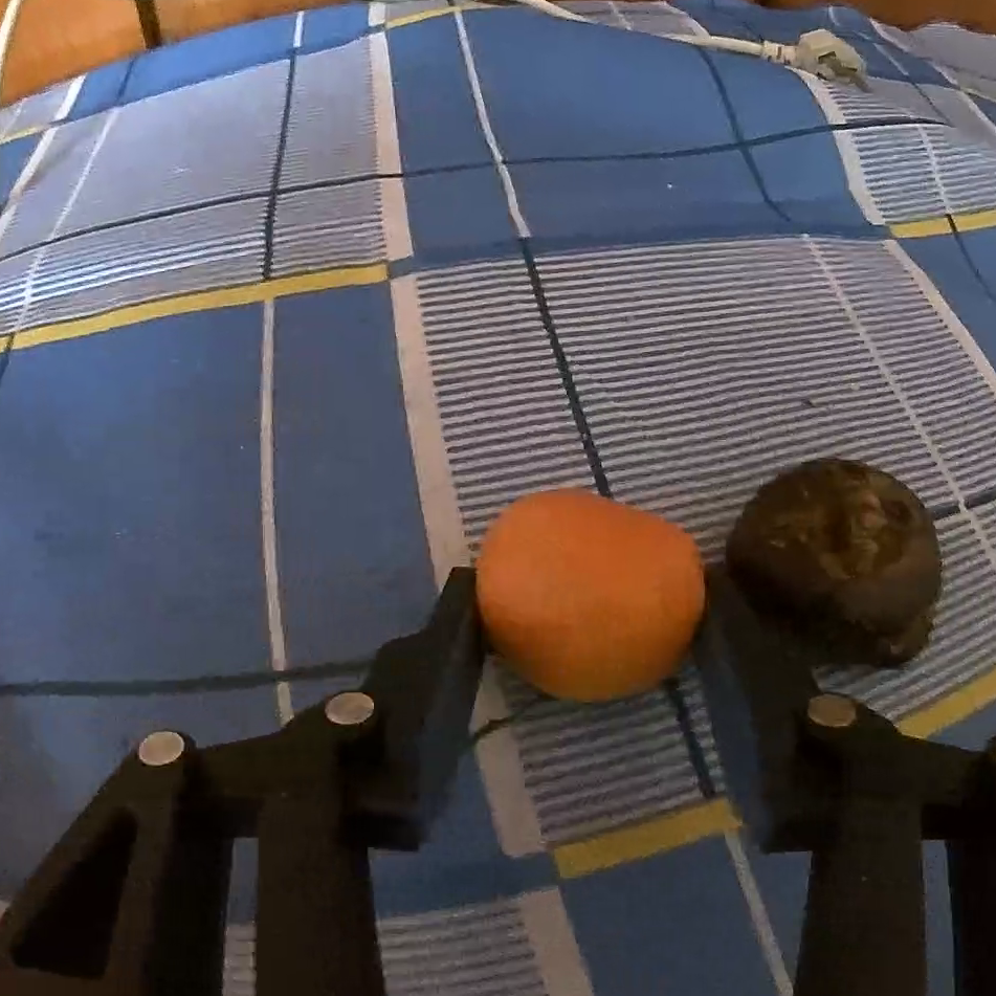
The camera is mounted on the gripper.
The orange width?
A) 0.7 inches B) 2.0 inches C) 1.0 inches D) 1.5 inches
D
How far from the camera would you say the dark brown fruit @ [833, 549] is?
A) 2.4 inches B) 8.5 inches C) 4.5 inches
C
please estimate depth for the orange
A) 3.7 inches B) 5.7 inches
A
